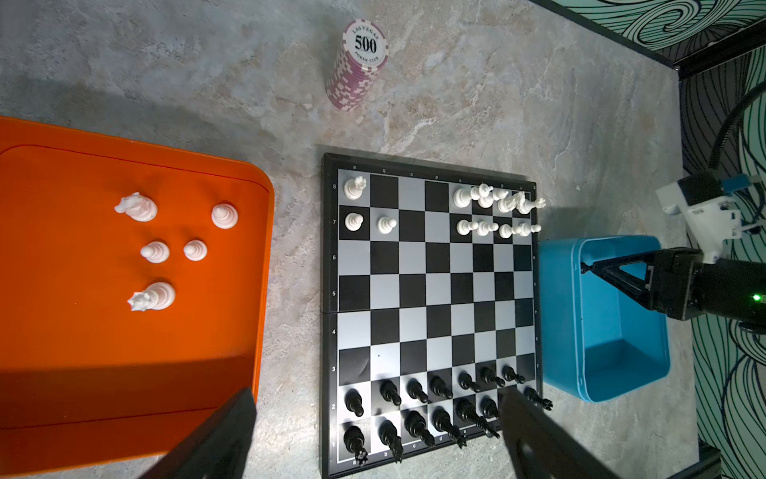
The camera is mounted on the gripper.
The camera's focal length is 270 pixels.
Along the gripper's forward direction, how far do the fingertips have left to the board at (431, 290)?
7.0 inches.

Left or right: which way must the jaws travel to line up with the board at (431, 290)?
Right.

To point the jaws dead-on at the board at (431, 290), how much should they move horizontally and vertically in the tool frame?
2.4 inches right, 3.2 inches down.

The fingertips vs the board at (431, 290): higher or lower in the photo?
Lower.

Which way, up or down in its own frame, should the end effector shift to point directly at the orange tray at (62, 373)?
Down.

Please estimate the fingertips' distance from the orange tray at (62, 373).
9.8 inches.

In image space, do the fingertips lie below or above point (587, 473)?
Above.

